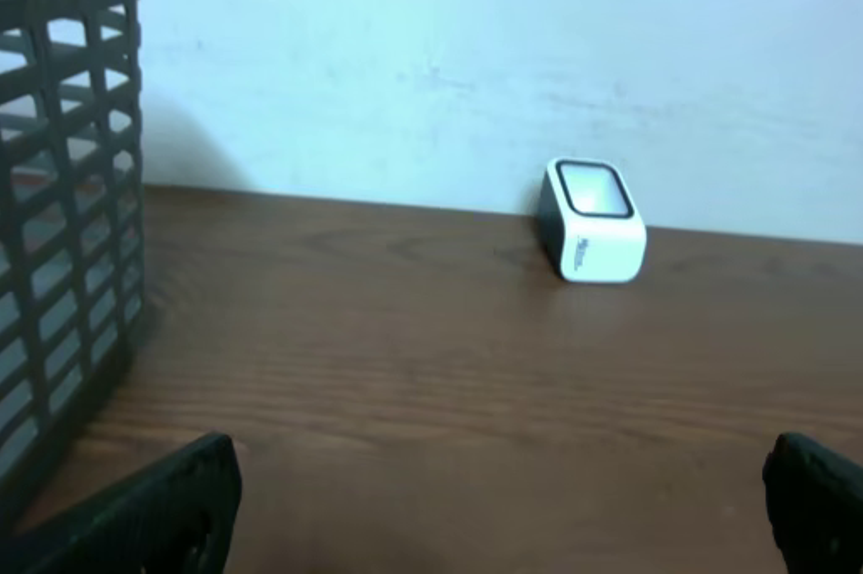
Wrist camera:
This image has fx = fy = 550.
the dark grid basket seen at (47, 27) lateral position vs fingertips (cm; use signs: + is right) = -18
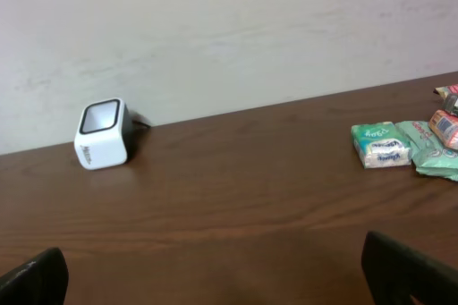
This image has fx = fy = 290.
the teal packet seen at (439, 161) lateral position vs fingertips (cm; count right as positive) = +26
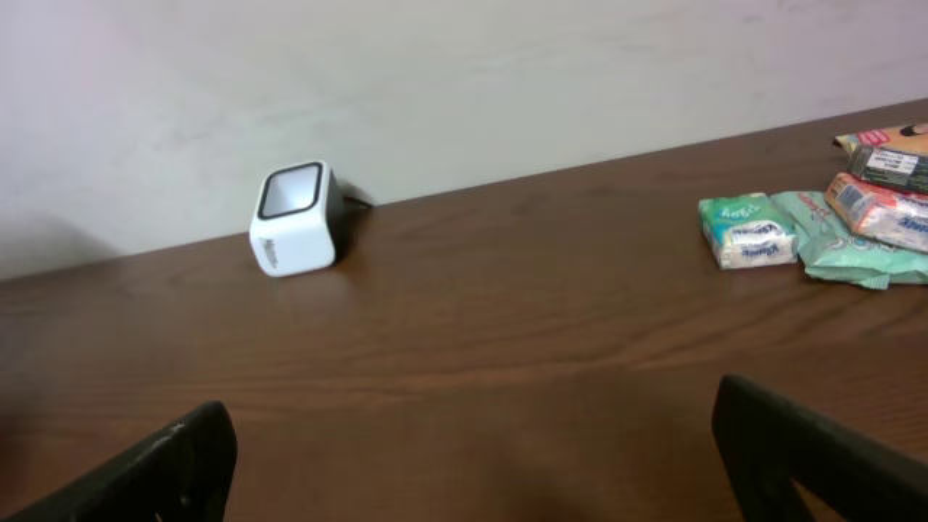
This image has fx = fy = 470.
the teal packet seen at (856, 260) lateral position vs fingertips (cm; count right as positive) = +27
